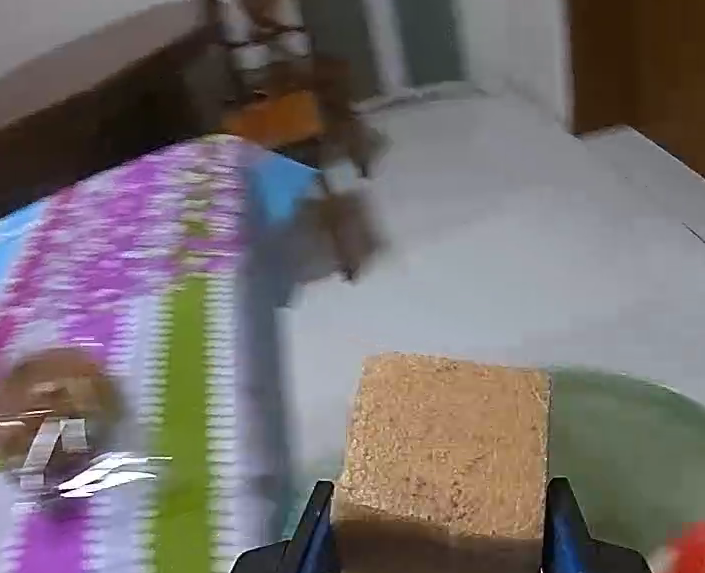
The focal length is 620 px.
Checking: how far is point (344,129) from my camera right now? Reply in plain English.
7.0 feet or so.

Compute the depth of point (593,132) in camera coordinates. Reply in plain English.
Close to 6.9 feet.

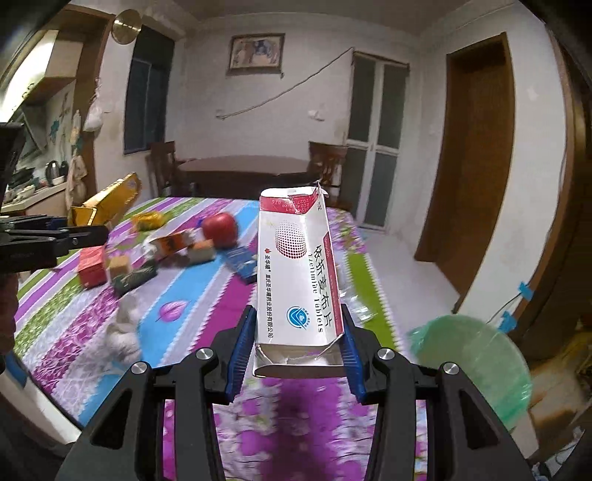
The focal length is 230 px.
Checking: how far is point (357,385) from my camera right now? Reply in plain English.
0.2 feet or so.

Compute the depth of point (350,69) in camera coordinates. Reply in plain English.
Close to 5.9 feet.

